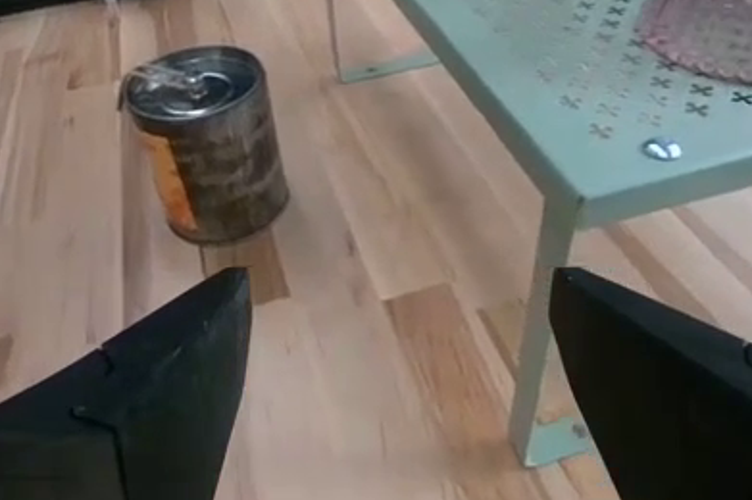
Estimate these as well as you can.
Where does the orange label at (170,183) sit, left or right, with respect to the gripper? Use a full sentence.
Relative to the gripper, the orange label at (170,183) is on the left.
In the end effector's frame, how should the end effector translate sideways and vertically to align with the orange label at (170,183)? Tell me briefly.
Move 0.111 meters to the left and 0.062 meters down.
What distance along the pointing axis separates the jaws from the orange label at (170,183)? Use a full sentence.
The approach depth from the fingertips to the orange label at (170,183) is about 0.218 meters.
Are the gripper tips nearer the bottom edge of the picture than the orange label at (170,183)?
Yes.
